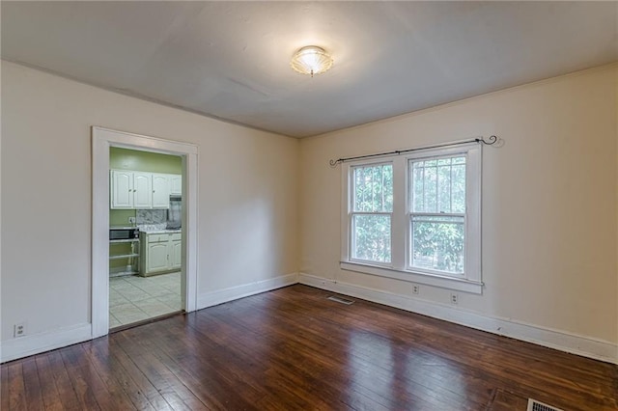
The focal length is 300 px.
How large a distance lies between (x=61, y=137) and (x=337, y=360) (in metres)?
3.35

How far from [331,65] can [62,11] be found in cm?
191

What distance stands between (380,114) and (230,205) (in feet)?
8.09

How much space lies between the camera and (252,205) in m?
4.68

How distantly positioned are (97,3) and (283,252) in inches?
158

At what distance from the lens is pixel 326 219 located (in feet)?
16.3

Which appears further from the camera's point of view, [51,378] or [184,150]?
[184,150]

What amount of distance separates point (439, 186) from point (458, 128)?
714 millimetres

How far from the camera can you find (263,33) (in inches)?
85.4

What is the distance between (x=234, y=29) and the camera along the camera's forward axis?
6.95 ft

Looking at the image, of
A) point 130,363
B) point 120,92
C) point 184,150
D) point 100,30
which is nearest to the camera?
point 100,30

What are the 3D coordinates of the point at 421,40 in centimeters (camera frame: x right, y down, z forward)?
(85, -125, 226)

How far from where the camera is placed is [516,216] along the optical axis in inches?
124

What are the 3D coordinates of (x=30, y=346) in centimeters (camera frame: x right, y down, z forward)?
(-252, 128, 271)

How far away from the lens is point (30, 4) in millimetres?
1860

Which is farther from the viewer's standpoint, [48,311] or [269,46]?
[48,311]

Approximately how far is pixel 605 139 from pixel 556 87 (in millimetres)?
654

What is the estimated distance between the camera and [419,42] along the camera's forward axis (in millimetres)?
2297

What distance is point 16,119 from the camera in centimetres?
266

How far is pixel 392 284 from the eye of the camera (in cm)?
413

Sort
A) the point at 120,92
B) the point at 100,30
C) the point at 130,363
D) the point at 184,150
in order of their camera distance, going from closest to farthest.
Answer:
the point at 100,30
the point at 130,363
the point at 120,92
the point at 184,150

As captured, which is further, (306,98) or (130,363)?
(306,98)

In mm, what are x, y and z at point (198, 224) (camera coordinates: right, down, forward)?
(-1471, 250, 3984)
